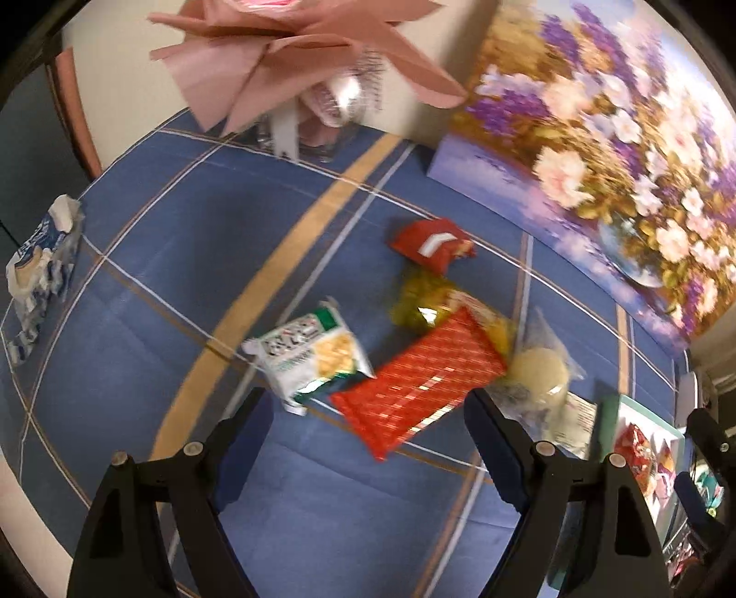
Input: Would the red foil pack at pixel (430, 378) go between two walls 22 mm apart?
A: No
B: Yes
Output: A
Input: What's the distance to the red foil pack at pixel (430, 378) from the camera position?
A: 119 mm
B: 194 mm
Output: B
